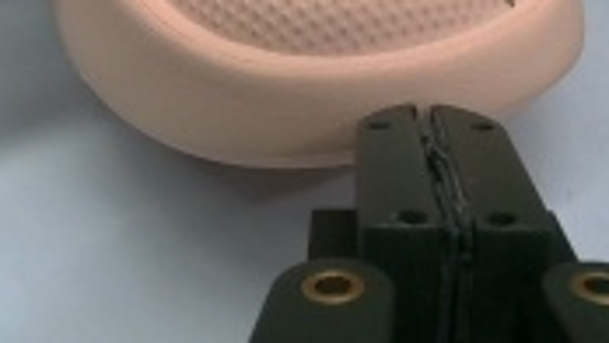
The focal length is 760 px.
How do the surface at (29, 253) and the surface at (470, 131) compare, which is closer to the camera? The surface at (470, 131)
the depth at the surface at (488, 313)? 7.9 centimetres
Tell me if the surface at (516, 292) is nearer to the camera than 3.6 centimetres. No
How far apart, point to point, are the surface at (29, 253) and the surface at (470, 131)? 7.7 centimetres
Need to know how much deeper the surface at (57, 103) is than the surface at (390, 152). 5.4 centimetres
distance from camera to the surface at (71, 313)? 12.6 centimetres
Distance, the surface at (516, 292) to the surface at (57, 103)? 10.1 centimetres
